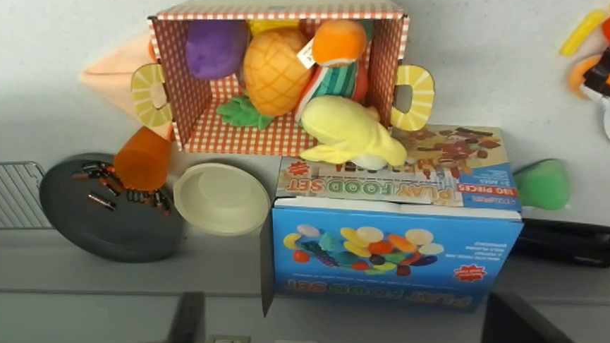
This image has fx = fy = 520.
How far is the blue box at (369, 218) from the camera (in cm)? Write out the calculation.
True span ≈ 27.8 cm
Edges: (270, 219), (519, 218)
Apparent span = √((519 − 270)² + (219 − 218)²) = 249 px
Depth = focal length × true span ÷ apparent span = 520 × 27.8 ÷ 249 = 58.1 cm
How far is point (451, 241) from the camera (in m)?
0.609
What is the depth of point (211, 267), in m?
0.958
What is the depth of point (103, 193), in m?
0.890
